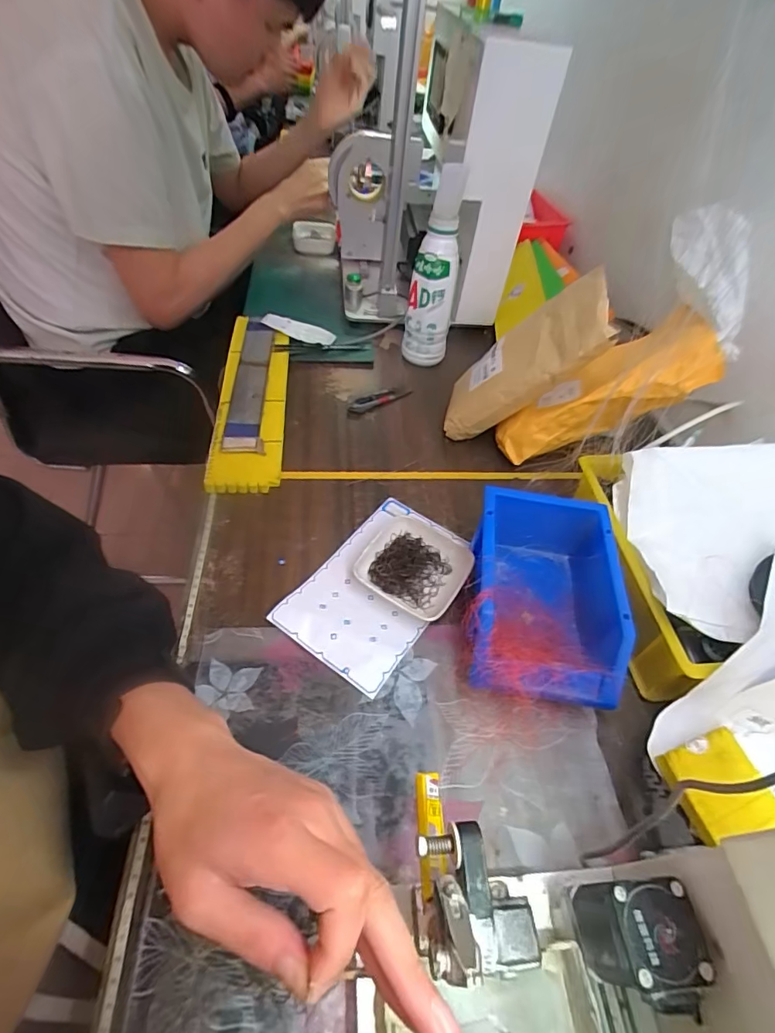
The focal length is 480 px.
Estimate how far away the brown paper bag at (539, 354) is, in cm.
58.3
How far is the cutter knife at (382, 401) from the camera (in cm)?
67.1
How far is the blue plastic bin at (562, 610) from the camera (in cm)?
44.2
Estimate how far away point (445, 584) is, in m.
0.473
